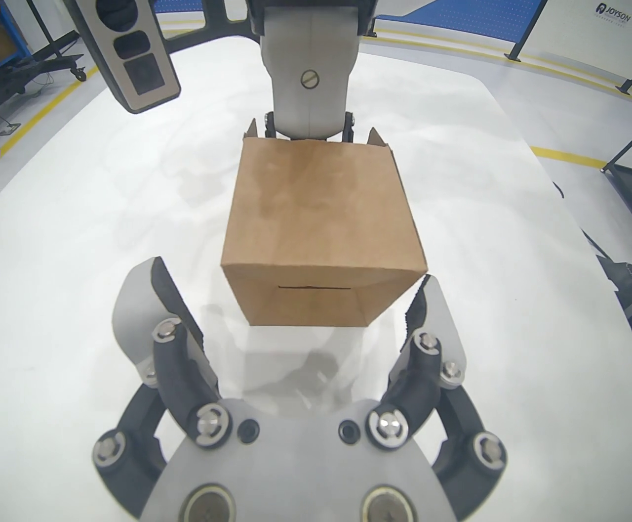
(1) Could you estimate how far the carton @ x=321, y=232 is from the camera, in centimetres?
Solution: Depth: 9.9 centimetres.
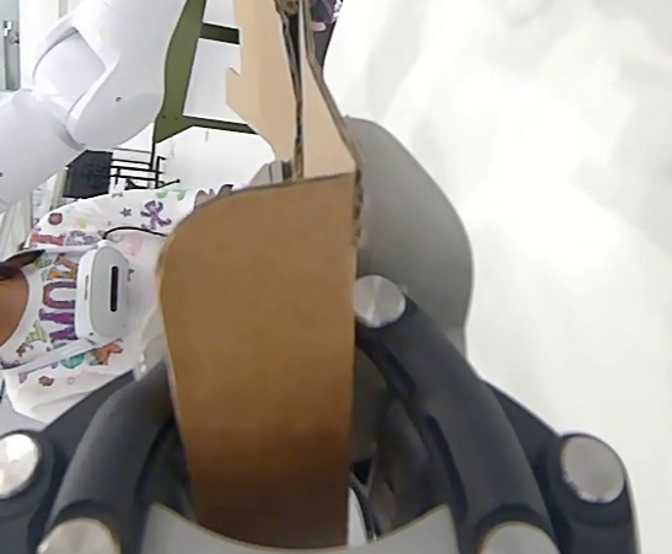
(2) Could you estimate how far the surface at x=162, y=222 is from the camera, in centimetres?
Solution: Depth: 106.0 centimetres.
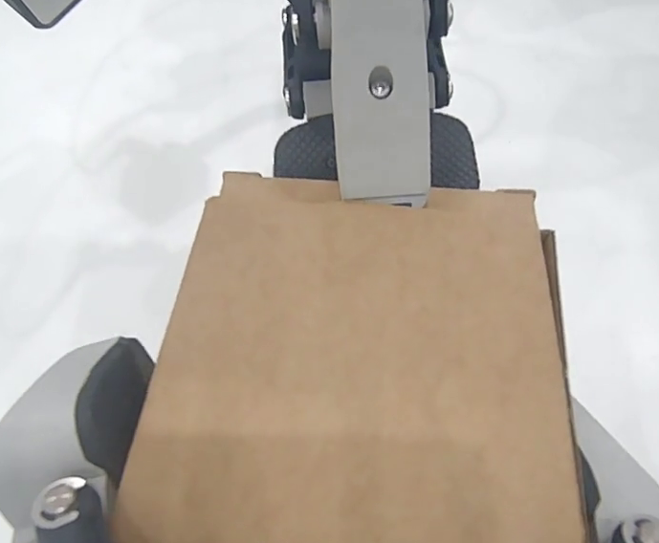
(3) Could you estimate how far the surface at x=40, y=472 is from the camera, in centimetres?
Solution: Depth: 7.7 centimetres.
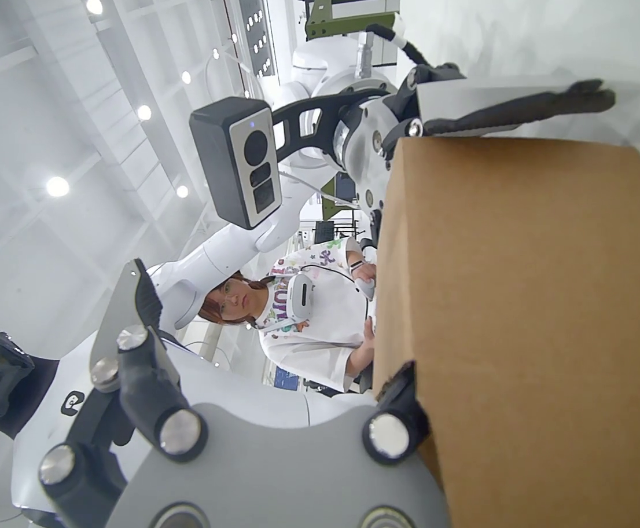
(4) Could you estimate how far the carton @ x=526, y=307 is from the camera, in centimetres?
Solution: Depth: 6.5 centimetres.
